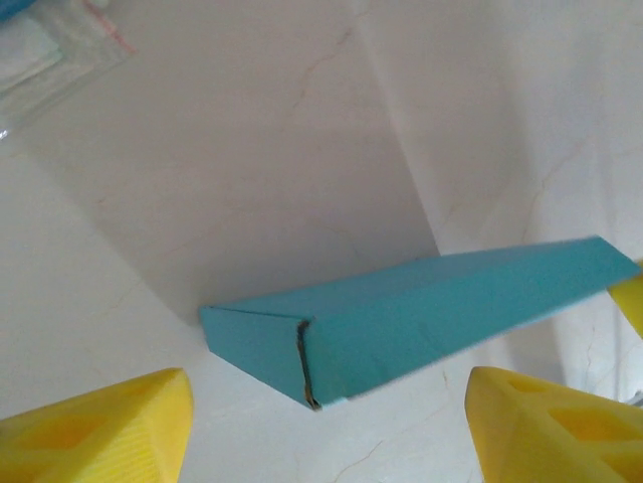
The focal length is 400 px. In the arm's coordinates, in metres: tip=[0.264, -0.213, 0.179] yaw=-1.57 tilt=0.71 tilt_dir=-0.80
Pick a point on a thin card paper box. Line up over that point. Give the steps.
Thin card paper box: at (325, 342)
Going straight down, the gripper lands at: (184, 308)
Error right in the picture ≈ 0.012 m
Error up in the picture ≈ 0.005 m (measured in the arm's xy plane; from this camera angle, the point appears below the landing spot)
Picture right, in the arm's axes = (cos(yaw), sin(yaw)) = (cos(-1.57), sin(-1.57)) = (0.001, -1.000)
Picture up, in the arm's axes = (-sin(yaw), cos(yaw)) = (1.000, 0.001)
Move = error right × picture right + error up × picture up = 0.012 × (0.001, -1.000) + 0.005 × (1.000, 0.001) = (0.005, -0.012) m
Goal = tip + move = (0.264, -0.213) + (0.005, -0.012) = (0.269, -0.225) m
Distance to move = √(0.005² + (-0.012)²) = 0.013 m
Lined up before the move (within 0.02 m)? 0.013 < 0.02, so yes
